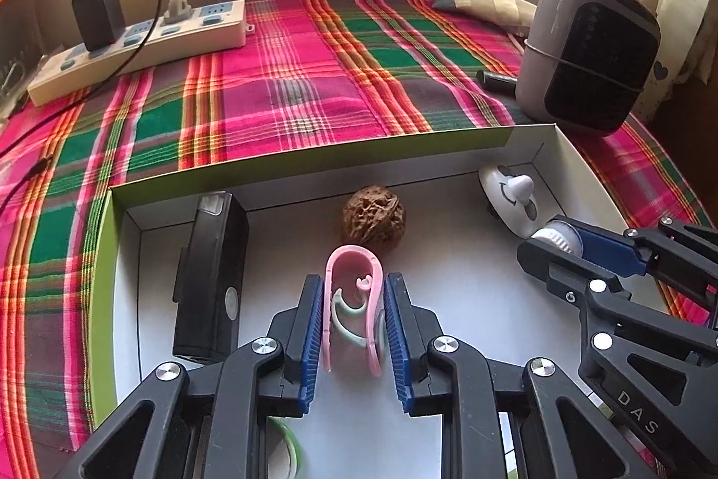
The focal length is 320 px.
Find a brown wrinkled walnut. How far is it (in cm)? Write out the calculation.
Position in the image: (374, 212)
Edge pixels: (343, 208), (404, 227)
Size in pixels = √((404 − 343)² + (227 − 208)²) = 64 px
True size ≈ 2.6 cm
Depth = focal length × true size / size in pixels = 320 × 2.6 / 64 = 13.0 cm
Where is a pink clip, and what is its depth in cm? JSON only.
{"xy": [351, 264], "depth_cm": 11.9}
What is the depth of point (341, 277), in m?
0.118
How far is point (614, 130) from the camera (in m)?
0.201
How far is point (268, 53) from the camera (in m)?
0.244
